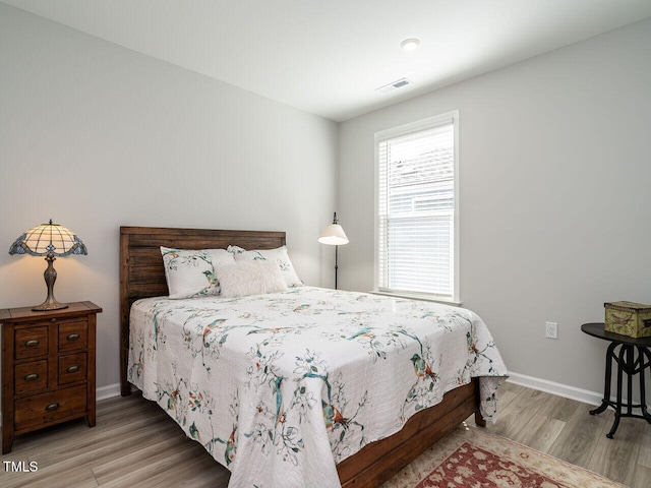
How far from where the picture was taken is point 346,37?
2.64 metres

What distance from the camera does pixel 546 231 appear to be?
2.85 meters

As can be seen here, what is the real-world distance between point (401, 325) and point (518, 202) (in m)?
1.86

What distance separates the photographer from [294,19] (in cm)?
245

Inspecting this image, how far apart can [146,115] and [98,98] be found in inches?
13.6

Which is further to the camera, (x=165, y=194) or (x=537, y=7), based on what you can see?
(x=165, y=194)

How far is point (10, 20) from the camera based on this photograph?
2316mm

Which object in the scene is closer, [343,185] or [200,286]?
[200,286]

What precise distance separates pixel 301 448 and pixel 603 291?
250 cm

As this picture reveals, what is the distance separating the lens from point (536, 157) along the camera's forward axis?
289cm

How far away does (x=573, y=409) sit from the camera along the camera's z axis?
8.26 ft

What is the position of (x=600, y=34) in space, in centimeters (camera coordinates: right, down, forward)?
(199, -152, 260)

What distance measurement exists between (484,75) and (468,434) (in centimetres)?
291

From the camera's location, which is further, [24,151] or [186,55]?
[186,55]

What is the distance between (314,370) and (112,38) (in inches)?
113

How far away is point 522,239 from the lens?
9.78 feet

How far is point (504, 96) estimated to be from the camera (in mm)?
3086

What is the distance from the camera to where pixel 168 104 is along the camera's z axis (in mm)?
3021

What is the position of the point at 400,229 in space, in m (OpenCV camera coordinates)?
(0.81, -0.16, 3.88)

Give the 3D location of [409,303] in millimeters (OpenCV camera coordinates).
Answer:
(568, 403, 2428)

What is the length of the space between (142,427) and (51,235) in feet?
4.28

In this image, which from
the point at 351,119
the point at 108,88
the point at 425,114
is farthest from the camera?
the point at 351,119

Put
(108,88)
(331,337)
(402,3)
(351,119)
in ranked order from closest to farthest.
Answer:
(331,337) → (402,3) → (108,88) → (351,119)
